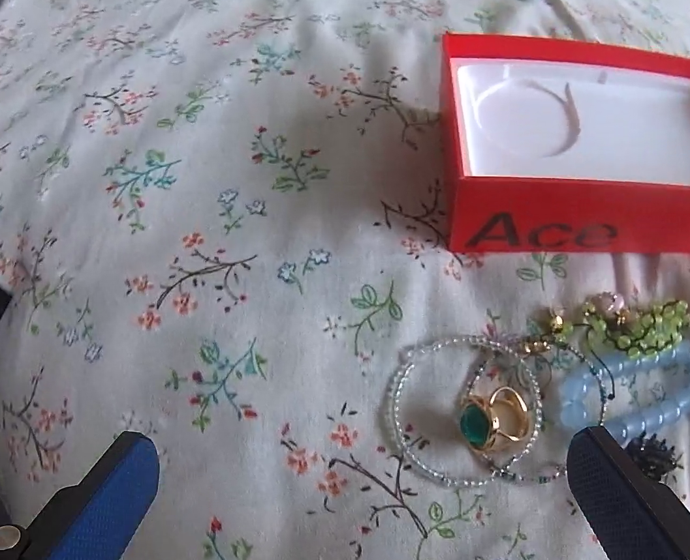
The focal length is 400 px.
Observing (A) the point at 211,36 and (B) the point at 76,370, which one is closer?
(B) the point at 76,370

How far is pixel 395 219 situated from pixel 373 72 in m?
0.11

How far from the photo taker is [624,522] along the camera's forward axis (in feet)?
0.24

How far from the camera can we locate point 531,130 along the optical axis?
0.676ft

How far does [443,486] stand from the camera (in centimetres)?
17.1

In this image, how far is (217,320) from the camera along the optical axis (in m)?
0.20

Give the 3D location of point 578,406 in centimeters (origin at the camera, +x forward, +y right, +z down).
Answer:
(18.0, 9.9, 5.4)

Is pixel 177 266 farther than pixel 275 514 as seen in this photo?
Yes

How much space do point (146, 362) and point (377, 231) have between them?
0.398ft

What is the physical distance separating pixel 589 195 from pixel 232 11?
297 mm

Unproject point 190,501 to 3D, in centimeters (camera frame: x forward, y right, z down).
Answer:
(17.0, -6.3, 8.8)

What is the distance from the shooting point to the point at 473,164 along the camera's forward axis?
0.20 meters

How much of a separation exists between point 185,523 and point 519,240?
0.19 meters

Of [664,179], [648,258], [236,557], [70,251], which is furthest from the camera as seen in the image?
[70,251]

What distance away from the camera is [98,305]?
212mm

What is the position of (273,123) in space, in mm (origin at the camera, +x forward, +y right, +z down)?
(255, -40, -87)

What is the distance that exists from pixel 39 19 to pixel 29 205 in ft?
1.03

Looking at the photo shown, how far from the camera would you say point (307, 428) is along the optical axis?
18.4cm

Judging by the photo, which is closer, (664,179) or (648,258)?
(664,179)

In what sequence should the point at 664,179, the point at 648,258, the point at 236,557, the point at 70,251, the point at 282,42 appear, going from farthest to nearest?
1. the point at 282,42
2. the point at 70,251
3. the point at 648,258
4. the point at 664,179
5. the point at 236,557

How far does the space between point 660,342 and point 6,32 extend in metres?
0.66

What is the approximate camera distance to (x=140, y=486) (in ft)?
0.31

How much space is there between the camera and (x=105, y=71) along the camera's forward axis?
29.2 cm
